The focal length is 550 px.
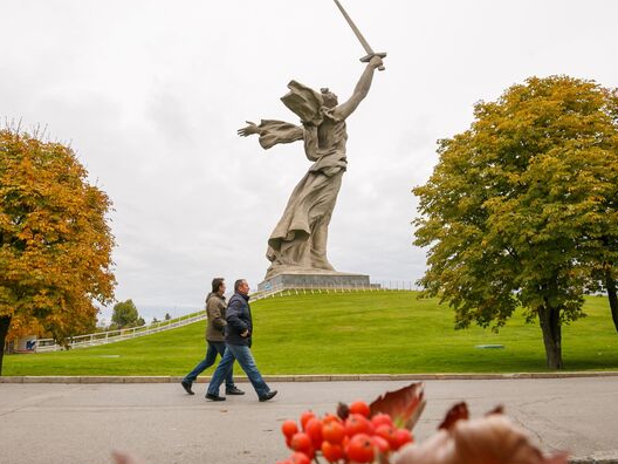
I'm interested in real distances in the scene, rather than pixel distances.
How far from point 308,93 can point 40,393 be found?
122 feet

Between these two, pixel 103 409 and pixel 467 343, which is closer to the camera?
pixel 103 409

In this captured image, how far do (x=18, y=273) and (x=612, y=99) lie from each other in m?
20.0

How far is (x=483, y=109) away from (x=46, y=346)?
128ft

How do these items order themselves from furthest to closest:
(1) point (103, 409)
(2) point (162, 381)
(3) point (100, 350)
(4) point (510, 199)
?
(3) point (100, 350) → (4) point (510, 199) → (2) point (162, 381) → (1) point (103, 409)

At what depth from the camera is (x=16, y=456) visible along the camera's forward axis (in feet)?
19.7

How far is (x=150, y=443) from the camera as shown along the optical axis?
666 cm

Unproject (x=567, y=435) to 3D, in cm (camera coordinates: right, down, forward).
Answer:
(313, 247, 698)

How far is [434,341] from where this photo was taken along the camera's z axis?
86.7 feet

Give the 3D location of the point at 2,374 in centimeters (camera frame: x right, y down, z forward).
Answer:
(-969, 451, 1703)

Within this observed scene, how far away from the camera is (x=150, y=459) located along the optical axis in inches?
227

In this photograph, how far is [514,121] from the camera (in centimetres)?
1783

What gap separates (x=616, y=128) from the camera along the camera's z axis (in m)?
18.4

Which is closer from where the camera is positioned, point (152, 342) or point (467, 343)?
point (467, 343)

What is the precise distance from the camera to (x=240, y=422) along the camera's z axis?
8.20 metres

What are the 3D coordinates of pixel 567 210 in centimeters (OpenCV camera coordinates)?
(694, -59, 1538)

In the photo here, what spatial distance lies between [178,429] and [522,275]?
37.6 feet

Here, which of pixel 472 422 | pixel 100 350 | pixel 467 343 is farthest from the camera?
pixel 100 350

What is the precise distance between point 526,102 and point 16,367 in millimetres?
20231

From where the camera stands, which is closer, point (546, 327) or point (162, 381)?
point (162, 381)

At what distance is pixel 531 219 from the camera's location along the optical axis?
15.6 meters

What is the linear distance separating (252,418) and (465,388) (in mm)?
5816

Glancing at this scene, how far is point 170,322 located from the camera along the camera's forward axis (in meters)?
43.6
